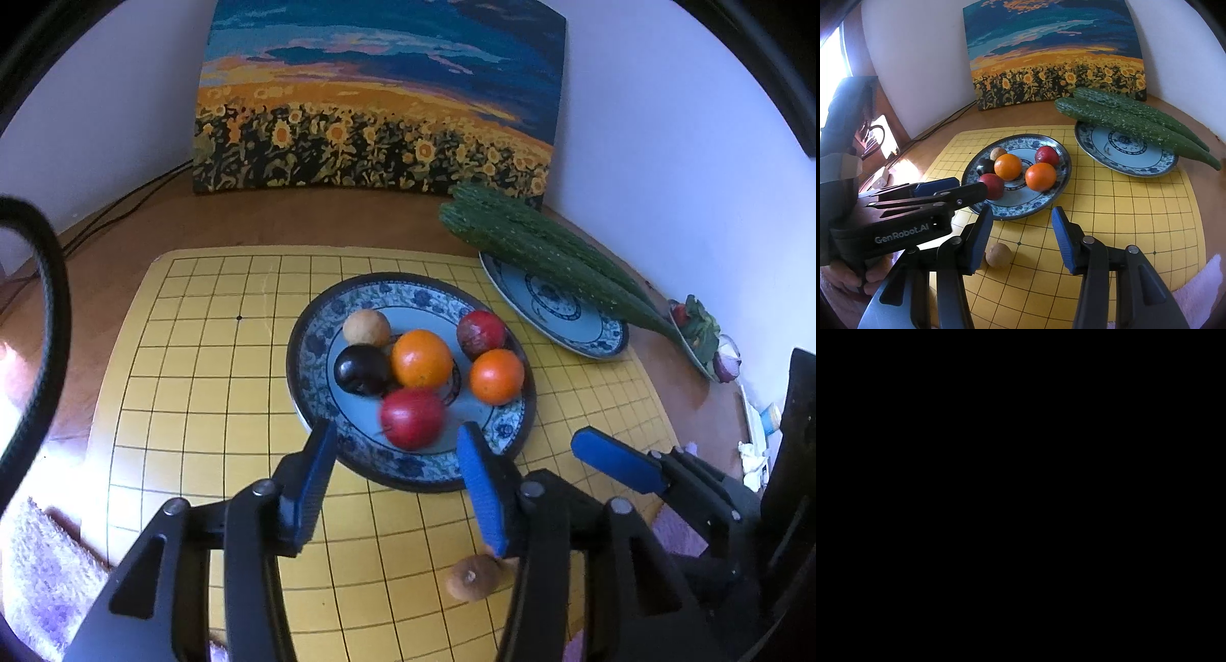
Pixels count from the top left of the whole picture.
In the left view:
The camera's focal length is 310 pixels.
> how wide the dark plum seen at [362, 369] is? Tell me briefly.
Roughly 2.8 cm.
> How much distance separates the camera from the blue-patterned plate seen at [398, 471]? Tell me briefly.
That's 13.8 cm.
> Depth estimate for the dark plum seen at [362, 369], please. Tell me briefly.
Roughly 15.0 cm.
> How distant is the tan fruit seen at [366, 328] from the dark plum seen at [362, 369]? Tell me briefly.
About 2.6 cm apart.
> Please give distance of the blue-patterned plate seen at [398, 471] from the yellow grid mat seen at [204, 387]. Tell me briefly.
11.3 cm
